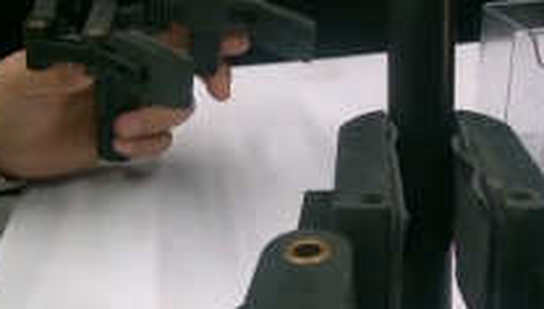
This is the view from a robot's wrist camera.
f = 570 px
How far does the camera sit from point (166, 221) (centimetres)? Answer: 33.9 cm
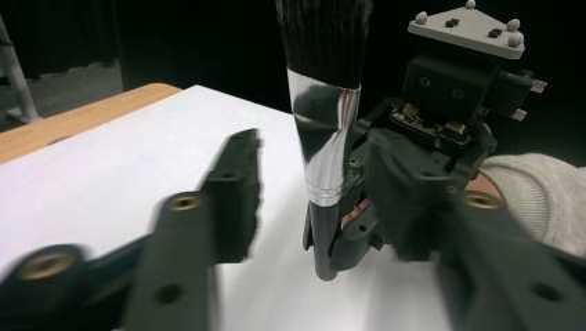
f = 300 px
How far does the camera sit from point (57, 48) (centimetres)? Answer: 187.5 cm
